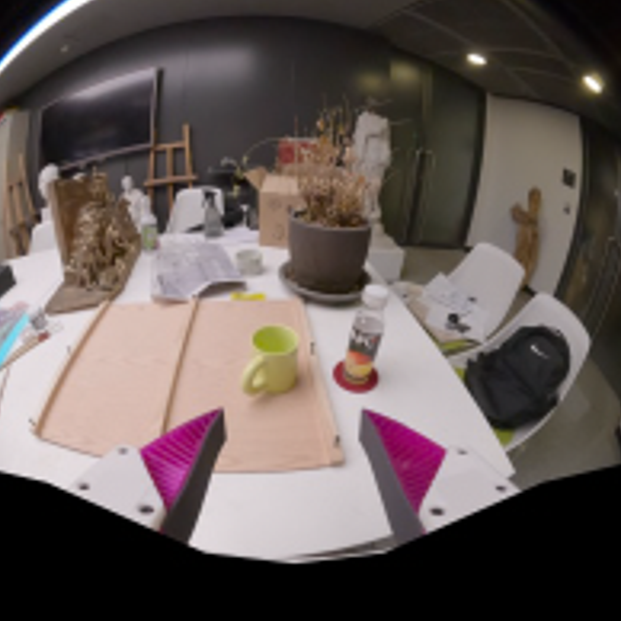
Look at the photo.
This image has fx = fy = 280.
(1) Estimate the real-world distance between the surface at 88,219 and the yellow-green mug seen at 273,363. [centimeters] Number only.
Solution: 80.4
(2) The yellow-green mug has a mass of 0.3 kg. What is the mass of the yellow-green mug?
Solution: 0.3 kg
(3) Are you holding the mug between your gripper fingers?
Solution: No, the mug is standing on the wooden board and your gripper fingers are empty.
(4) Tell me the distance from the viewpoint to the surface at 88,219. [centimeters] Number only.
Solution: 65.9
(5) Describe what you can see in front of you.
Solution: A white table holds a wooden board with a yellow-green mug on it, a drink bottle on a red coaster, a potted dry plant and a sculpture, with white chairs and a dark wall around it.
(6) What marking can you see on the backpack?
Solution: The backpack has a white swoosh logo on it.
(7) Depth to the small bottle seen at 360,347, please. [centimeters] Number only.
Solution: 46.2
